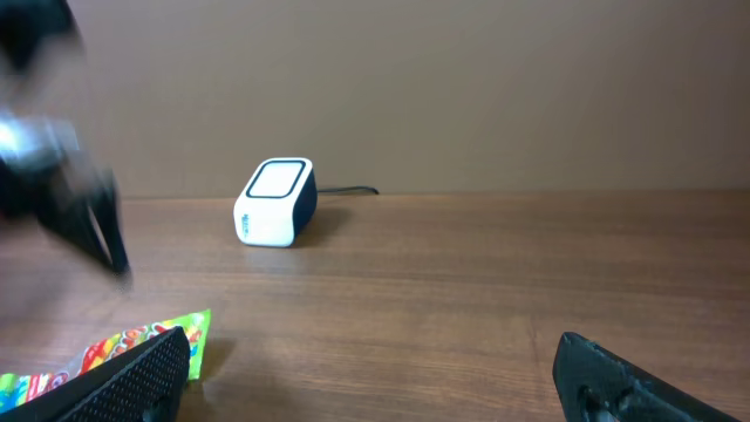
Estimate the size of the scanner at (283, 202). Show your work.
Real size ≈ 11.3 cm
Edge pixels: (237, 202), (316, 202)
Apparent size = 316 - 237 = 79 px
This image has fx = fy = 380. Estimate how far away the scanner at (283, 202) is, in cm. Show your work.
Distance from the camera = focal length * real size / apparent size = 380 * 11.3 / 79 = 54.4 cm
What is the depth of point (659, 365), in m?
0.30
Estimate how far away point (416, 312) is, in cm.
37.8
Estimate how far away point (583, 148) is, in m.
0.56
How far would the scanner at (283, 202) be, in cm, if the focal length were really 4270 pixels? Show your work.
Distance from the camera = focal length * real size / apparent size = 4270 * 11.3 / 79 = 610.8 cm
